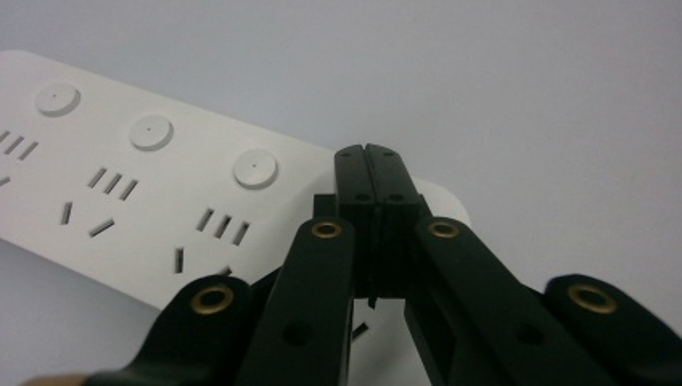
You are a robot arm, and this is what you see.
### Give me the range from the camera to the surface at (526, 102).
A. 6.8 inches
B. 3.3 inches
A

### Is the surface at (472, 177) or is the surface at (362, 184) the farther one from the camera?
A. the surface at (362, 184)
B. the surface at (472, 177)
B

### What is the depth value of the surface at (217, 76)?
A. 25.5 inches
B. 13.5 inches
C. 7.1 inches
C

